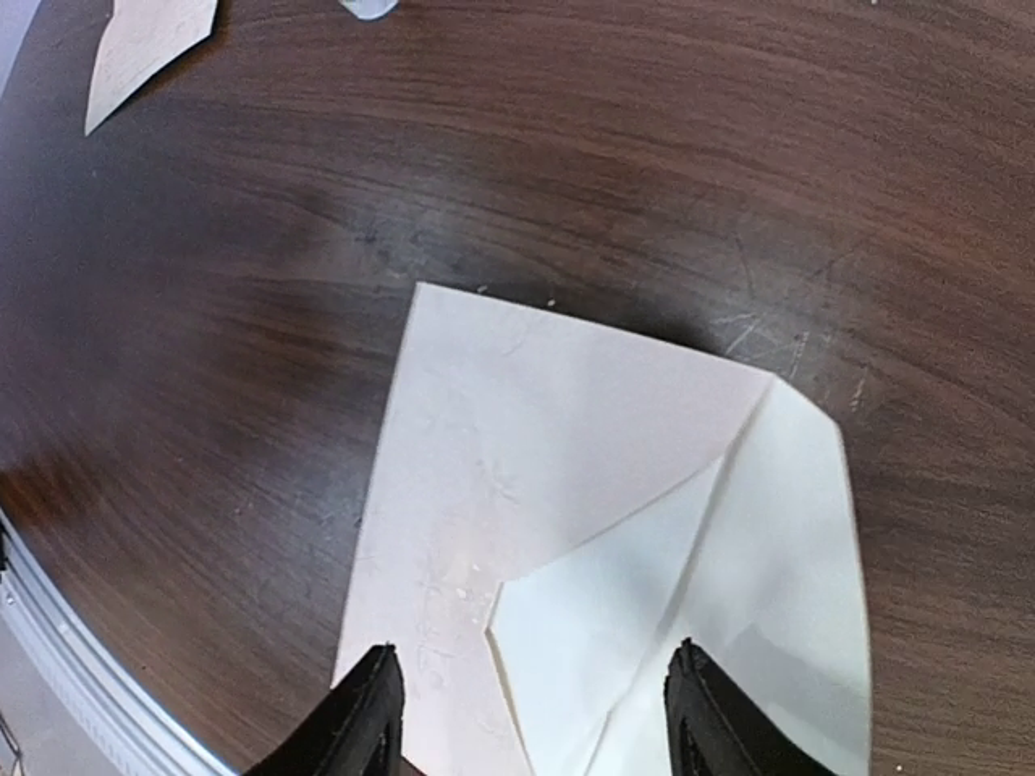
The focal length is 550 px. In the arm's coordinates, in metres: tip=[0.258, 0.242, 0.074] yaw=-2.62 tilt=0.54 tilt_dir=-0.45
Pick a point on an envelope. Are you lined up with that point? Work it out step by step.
Envelope: pixel (594, 493)
Going straight down, the gripper lands at: (601, 579)
Error right in the picture ≈ -0.003 m
Error up in the picture ≈ 0.026 m
Picture right, in the arm's axes = (cos(yaw), sin(yaw)) = (cos(-2.62), sin(-2.62)) = (-0.867, -0.498)
Picture up, in the arm's axes = (-sin(yaw), cos(yaw)) = (0.498, -0.867)
Move = error right * picture right + error up * picture up = -0.003 * (-0.867, -0.498) + 0.026 * (0.498, -0.867) = (0.016, -0.021) m
New position = tip + move = (0.258, 0.242) + (0.016, -0.021) = (0.274, 0.221) m
Length of the move = sqrt(0.016^2 + (-0.021)^2) = 0.026 m
Lined up (within 0.02 m)? 0.026 >= 0.02, so no
